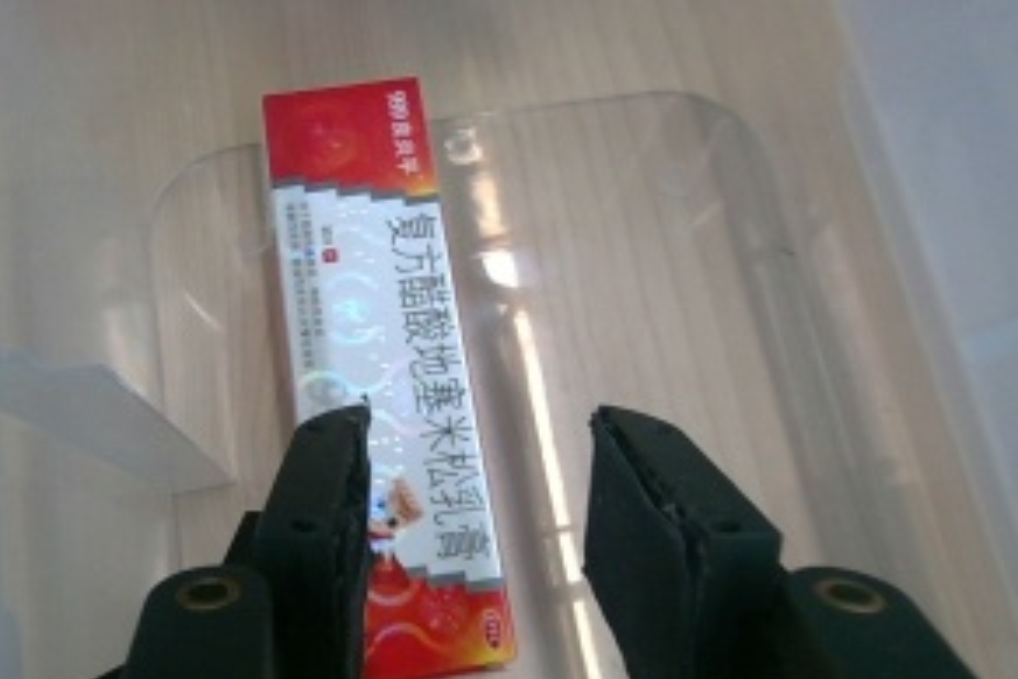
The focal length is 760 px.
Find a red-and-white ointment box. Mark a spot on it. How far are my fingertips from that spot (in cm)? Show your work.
Where the fingertips would meet: at (474, 478), depth ≈ 11.2 cm
Red-and-white ointment box: at (376, 351), depth ≈ 16.7 cm
Ahead = object depth − fingertip depth = 16.7 − 11.2 = 5.5 cm
Right of the fingertips ≈ -1.7 cm
Down from the fingertips ≈ -2.4 cm
Straight-line distance = √(ahead² + right² + down²) = √(5.5² + (-1.7)² + (-2.4)²) = 6.2 cm
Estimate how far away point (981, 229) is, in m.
0.21
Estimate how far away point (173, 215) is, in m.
0.20
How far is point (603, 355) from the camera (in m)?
0.20
